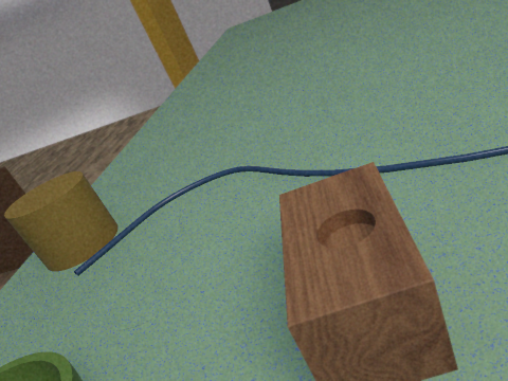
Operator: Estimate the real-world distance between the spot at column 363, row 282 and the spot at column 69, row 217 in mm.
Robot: 260 mm
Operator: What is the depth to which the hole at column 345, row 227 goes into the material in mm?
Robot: 8 mm
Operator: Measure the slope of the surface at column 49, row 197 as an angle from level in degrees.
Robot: 1 deg
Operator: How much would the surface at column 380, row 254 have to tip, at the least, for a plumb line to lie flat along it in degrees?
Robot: 90 deg
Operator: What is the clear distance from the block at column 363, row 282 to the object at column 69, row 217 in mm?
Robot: 189 mm
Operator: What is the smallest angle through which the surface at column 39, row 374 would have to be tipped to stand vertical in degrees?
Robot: 6 deg
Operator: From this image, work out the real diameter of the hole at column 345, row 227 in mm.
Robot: 25 mm
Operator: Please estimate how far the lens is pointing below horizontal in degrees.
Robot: 26 deg
